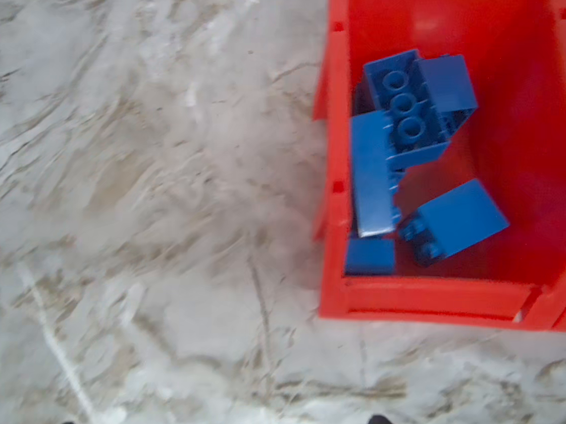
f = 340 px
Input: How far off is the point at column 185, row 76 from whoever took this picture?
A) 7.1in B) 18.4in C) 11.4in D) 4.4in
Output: C) 11.4in
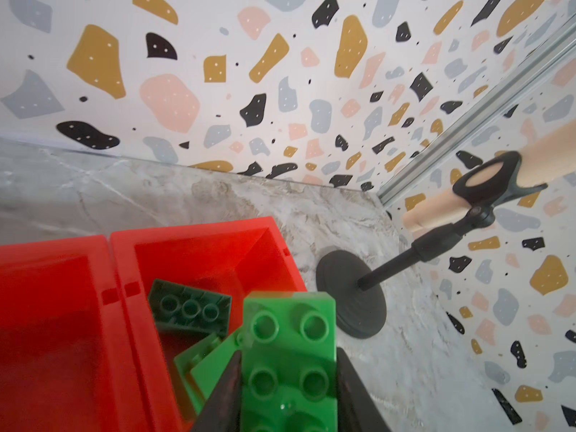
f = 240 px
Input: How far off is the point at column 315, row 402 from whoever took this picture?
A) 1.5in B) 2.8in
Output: B) 2.8in
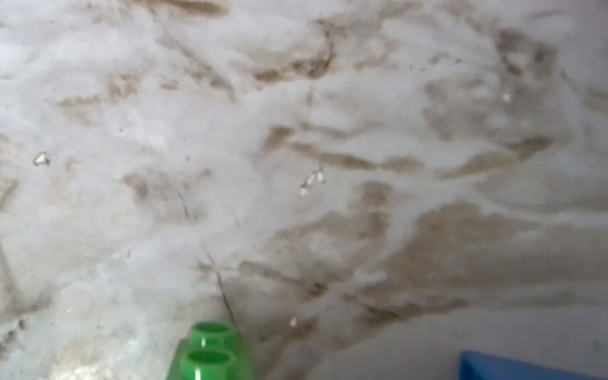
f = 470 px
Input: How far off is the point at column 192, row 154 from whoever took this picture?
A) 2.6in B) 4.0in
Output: B) 4.0in
